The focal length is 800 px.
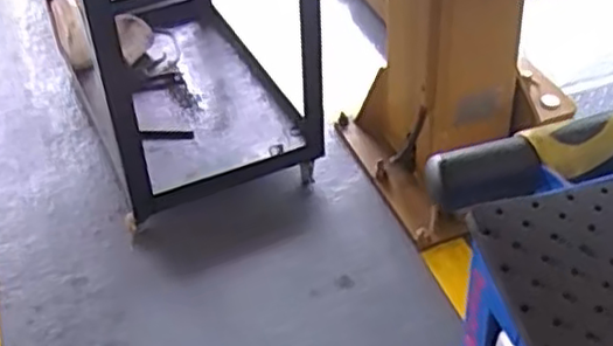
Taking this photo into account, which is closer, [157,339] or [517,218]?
[517,218]

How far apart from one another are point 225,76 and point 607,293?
188.1cm

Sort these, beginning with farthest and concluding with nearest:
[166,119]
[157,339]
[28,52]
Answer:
[28,52] > [166,119] > [157,339]

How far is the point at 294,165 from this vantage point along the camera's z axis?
1898 millimetres

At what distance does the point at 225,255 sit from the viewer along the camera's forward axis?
1767 mm

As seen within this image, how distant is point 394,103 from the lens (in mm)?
1932

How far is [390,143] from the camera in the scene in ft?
6.530

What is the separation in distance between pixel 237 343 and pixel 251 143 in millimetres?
577

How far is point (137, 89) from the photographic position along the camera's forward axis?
2.066 m

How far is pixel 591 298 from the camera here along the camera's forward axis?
0.383m

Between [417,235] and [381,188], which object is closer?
[417,235]

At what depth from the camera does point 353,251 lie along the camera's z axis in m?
1.762

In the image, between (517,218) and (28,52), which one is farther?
(28,52)

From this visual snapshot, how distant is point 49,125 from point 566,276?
202.7 centimetres

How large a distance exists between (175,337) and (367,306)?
0.385m

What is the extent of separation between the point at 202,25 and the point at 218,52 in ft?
0.677

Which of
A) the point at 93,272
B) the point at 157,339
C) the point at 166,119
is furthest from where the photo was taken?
the point at 166,119

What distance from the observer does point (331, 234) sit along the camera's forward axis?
5.898 feet

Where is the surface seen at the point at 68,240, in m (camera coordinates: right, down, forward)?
(-0.540, 0.152, 1.881)

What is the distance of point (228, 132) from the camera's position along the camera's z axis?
81.06 inches

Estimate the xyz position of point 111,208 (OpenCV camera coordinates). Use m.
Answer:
(-0.454, 0.082, 1.924)

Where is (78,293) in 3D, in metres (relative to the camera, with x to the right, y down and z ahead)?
(-0.475, 0.253, 1.736)

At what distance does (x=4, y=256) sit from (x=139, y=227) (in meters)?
0.321
